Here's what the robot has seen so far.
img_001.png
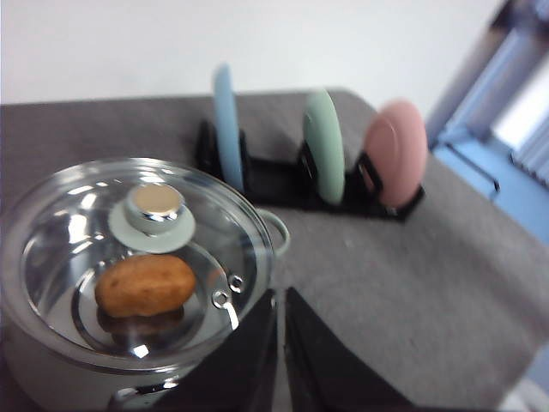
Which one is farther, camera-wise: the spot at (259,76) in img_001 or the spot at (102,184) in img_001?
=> the spot at (259,76) in img_001
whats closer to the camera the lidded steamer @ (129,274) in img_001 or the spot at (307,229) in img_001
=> the lidded steamer @ (129,274) in img_001
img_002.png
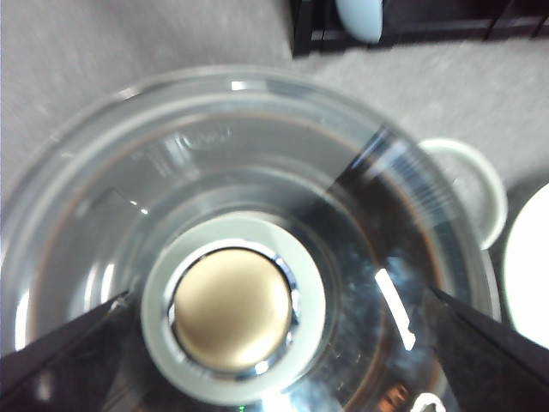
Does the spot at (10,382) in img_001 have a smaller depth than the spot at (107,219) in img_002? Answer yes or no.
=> no
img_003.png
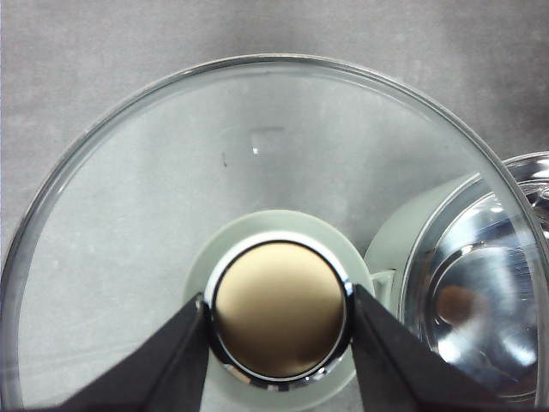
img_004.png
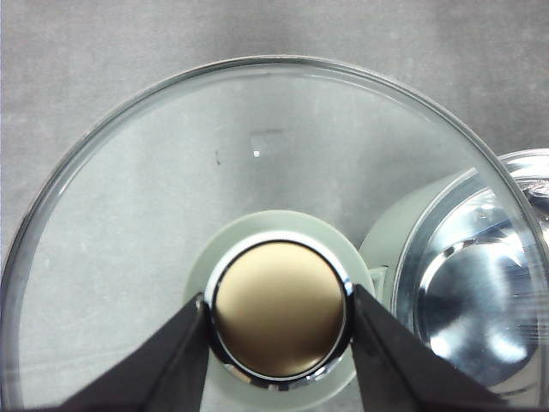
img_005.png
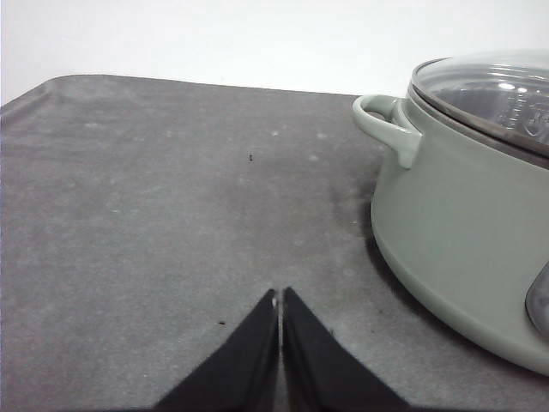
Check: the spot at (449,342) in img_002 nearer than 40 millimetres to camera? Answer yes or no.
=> no
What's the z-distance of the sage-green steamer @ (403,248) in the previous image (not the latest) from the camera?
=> about 266 millimetres
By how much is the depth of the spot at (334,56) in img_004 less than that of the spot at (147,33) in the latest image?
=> 231 millimetres
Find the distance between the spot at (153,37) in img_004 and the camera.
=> about 429 millimetres
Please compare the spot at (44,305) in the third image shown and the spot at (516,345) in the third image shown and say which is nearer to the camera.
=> the spot at (516,345) in the third image shown
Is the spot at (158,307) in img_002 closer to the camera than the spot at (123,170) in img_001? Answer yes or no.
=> yes
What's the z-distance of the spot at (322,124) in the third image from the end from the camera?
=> about 422 millimetres
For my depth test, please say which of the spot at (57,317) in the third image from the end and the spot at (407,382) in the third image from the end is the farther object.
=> the spot at (57,317) in the third image from the end
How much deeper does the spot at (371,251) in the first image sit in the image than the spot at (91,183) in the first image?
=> about 271 millimetres
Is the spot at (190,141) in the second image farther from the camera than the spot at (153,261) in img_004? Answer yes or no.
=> no
